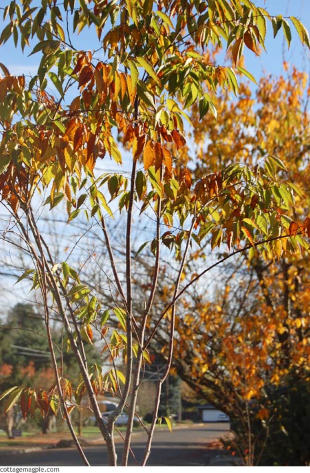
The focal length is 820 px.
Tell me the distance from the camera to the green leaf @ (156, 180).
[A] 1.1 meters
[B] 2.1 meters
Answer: [B]
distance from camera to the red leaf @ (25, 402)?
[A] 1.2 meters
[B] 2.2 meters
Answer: [B]
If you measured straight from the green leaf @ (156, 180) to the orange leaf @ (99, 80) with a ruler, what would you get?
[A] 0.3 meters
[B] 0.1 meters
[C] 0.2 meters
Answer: [A]
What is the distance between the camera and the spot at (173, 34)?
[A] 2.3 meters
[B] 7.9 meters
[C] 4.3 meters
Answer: [A]
